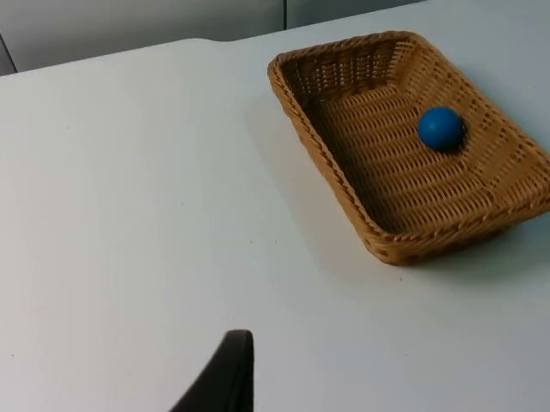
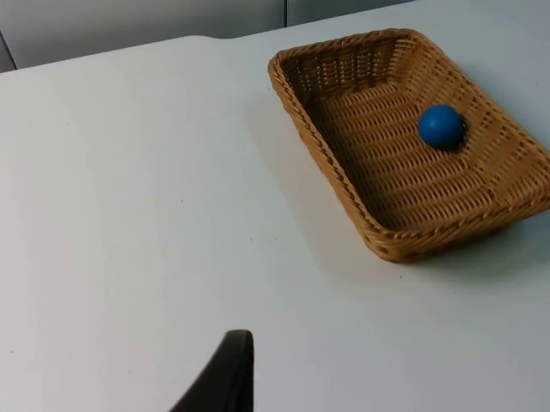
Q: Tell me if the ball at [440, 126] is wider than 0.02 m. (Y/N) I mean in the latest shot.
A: Y
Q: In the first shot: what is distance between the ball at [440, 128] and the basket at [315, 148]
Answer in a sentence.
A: I get 0.152 m.
